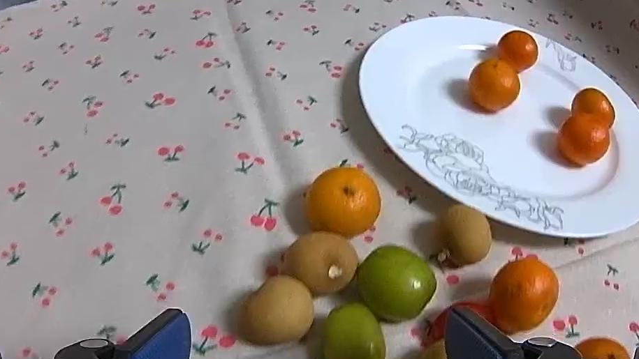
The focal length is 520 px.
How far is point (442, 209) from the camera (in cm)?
26.1
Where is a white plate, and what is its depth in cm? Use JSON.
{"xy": [498, 164], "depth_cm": 28.2}
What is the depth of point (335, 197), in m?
0.23
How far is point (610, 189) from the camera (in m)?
0.27
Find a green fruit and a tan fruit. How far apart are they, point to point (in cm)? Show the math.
Green fruit: pixel (397, 284), depth ≈ 20.3 cm
Tan fruit: pixel (319, 258), depth ≈ 20.9 cm
Difference across the image ≈ 3.2 cm
Depth difference = 20.9 - 20.3 = 0.6 cm
Total distance = sqrt(difference across the image^2 + depth difference^2) = sqrt(3.2^2 + 0.6^2) = 3.3 cm
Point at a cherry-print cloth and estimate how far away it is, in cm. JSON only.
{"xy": [114, 158], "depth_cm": 26.4}
